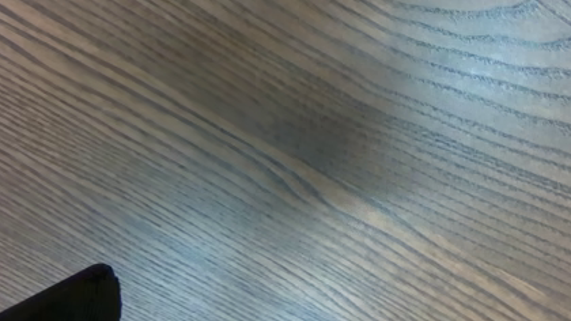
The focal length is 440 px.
Input: distance from camera to the spot at (394,240)?
A: 0.229 m
B: 0.118 m
Output: A
Input: The spot at (405,259) is how far from the camera?
A: 0.231 m
B: 0.479 m
Output: A
Input: So how far away from us is the spot at (558,80) in this picture?
A: 0.407 m
B: 0.195 m
Output: B
Input: Tell me the distance from the viewpoint to the spot at (409,193).
A: 0.221 m
B: 0.108 m
C: 0.154 m
D: 0.075 m
Output: A
Input: Can you measure the spot at (360,21) to the spot at (556,146)?
A: 0.036 m
B: 0.116 m
C: 0.053 m
D: 0.078 m
Output: B
Input: Give the 3D distance separating the spot at (558,80) and the spot at (394,162).
A: 0.138 m
B: 0.056 m
C: 0.088 m
Output: C
Input: does the camera sit more than 0.1 m from the spot at (360,21)
A: Yes
B: No
Output: A
Input: Estimate how far from the lens the spot at (394,162) is.
A: 0.121 m
B: 0.217 m
Output: B
